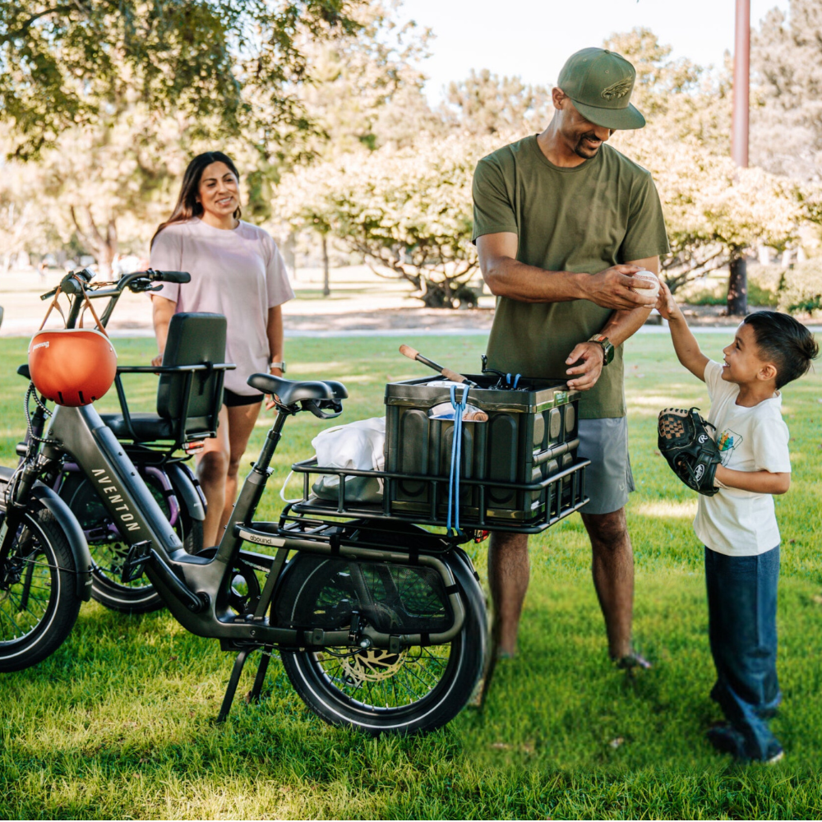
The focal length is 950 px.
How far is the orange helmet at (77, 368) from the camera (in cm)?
340.4
